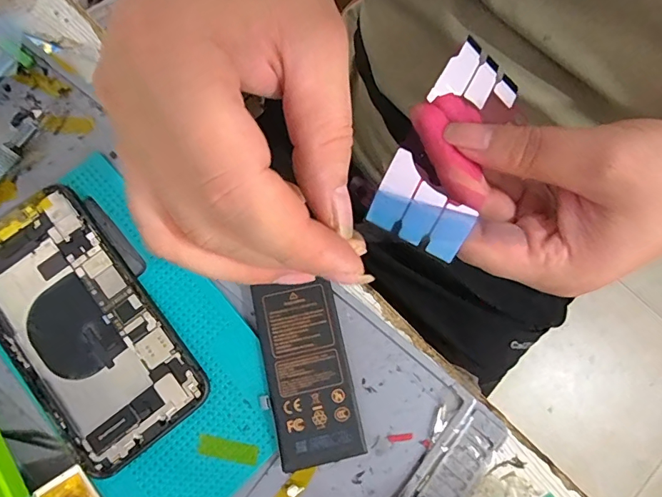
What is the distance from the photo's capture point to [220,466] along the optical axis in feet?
0.749

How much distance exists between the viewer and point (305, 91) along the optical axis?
0.451 ft

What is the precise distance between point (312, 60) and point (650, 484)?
1.212m

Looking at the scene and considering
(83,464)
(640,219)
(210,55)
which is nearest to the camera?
(210,55)

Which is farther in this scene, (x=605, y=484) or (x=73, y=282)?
(x=605, y=484)

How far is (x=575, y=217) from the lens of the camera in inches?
7.12

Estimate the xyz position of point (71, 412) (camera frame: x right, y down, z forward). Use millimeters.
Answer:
(-137, 86, 230)

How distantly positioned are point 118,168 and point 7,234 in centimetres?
7.0

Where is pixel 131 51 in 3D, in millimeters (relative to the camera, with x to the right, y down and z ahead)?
(-48, -48, 105)

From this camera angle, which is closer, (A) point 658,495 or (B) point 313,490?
(B) point 313,490

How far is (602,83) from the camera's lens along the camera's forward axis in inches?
10.66

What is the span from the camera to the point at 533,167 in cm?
18.7

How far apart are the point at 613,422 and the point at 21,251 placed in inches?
44.81

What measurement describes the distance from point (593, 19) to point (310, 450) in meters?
0.291

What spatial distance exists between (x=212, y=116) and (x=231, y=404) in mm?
175

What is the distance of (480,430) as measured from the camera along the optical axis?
0.239 meters

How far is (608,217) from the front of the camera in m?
0.174

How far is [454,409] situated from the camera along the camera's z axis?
0.239 metres

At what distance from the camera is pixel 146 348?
0.233 metres

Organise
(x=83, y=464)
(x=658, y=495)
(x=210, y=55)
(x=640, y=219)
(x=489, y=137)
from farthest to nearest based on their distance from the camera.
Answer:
(x=658, y=495)
(x=83, y=464)
(x=489, y=137)
(x=640, y=219)
(x=210, y=55)

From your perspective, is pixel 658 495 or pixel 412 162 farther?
pixel 658 495

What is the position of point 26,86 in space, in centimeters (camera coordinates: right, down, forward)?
(-18.7, -10.0, 26.8)

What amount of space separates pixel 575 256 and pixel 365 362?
0.394 feet
